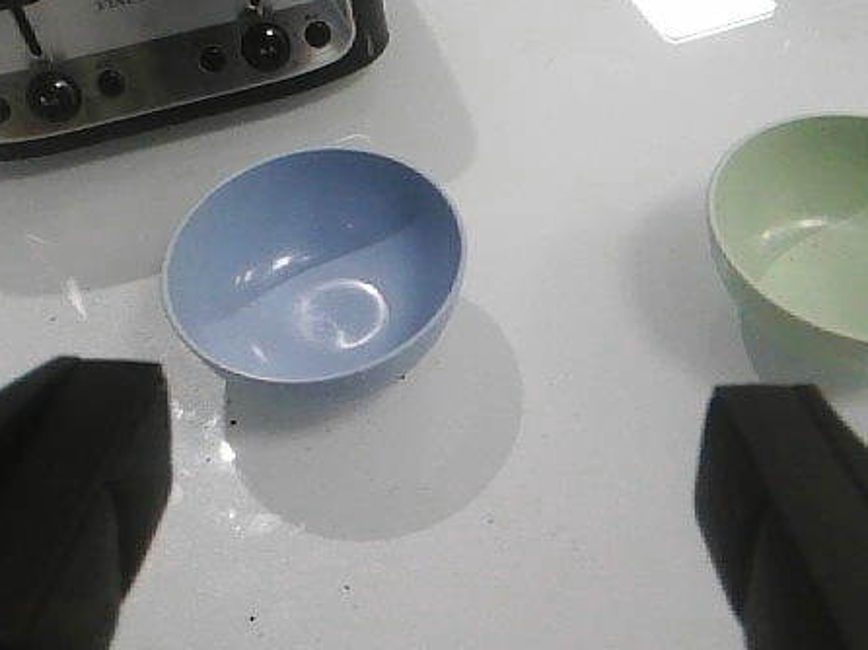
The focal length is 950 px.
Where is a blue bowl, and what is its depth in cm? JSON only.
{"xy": [316, 269], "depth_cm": 47.7}
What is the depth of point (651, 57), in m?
0.582
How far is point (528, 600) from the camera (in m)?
0.373
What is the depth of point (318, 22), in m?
0.536
